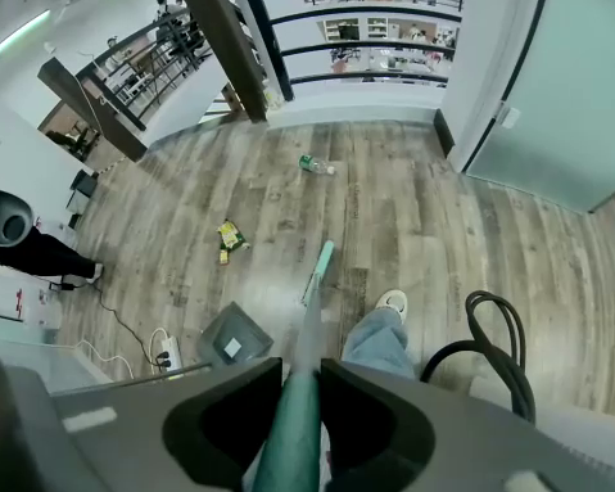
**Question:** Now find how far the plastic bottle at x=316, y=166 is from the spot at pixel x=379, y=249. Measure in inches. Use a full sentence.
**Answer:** The straight-line distance between the spot at pixel x=379, y=249 and the plastic bottle at x=316, y=166 is 20.3 in.

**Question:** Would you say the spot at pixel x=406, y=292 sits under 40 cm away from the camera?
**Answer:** no

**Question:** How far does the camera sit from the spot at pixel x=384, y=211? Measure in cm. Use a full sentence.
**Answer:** In this image, the depth of the spot at pixel x=384, y=211 is roughly 78.7 cm.

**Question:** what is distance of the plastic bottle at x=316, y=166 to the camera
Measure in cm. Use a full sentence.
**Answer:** From the lens, the plastic bottle at x=316, y=166 is about 93.8 cm away.

